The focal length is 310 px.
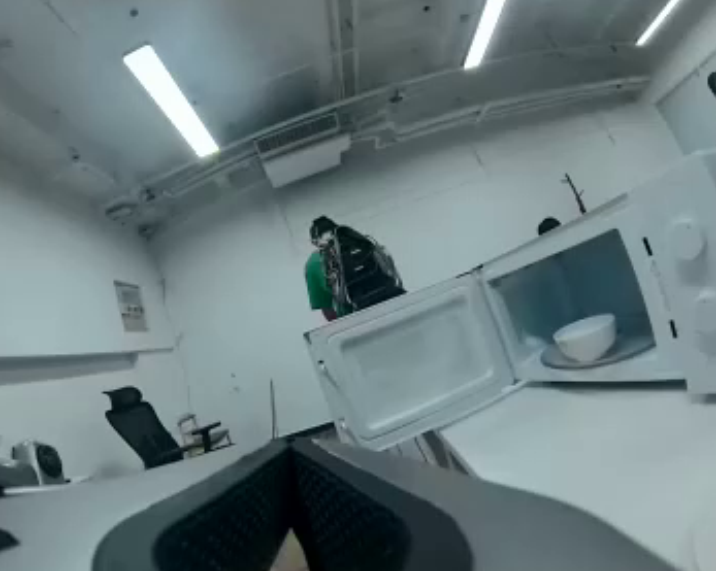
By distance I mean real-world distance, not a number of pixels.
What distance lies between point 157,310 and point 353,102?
3265 mm

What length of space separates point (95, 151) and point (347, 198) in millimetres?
2843

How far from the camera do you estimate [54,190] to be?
77.99 inches

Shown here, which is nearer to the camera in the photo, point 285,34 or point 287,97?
point 285,34

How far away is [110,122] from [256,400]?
10.708ft

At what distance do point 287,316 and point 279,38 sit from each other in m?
2.818

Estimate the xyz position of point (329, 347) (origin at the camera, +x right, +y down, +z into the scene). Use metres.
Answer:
(-0.047, 0.104, 0.512)

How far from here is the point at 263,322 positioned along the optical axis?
3442 millimetres

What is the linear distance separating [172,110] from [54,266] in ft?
5.326

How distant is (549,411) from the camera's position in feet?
1.446

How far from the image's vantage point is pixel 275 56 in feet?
7.904

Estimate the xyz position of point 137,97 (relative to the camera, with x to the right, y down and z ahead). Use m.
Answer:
(-1.818, -1.662, 2.003)

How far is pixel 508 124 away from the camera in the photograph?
3993mm

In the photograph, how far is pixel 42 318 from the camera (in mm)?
1542

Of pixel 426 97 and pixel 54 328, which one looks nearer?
pixel 54 328

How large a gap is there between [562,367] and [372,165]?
3.768 meters

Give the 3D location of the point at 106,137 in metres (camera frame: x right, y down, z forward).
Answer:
(-2.272, -1.434, 2.135)

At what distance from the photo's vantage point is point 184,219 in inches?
142.49

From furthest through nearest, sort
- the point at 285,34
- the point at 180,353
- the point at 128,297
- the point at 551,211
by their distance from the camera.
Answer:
1. the point at 551,211
2. the point at 180,353
3. the point at 128,297
4. the point at 285,34

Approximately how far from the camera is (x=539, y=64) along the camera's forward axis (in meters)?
3.690

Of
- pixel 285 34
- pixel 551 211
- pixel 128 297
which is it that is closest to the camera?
pixel 285 34

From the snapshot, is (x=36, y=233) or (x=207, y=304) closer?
(x=36, y=233)

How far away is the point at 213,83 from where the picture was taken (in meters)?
2.343
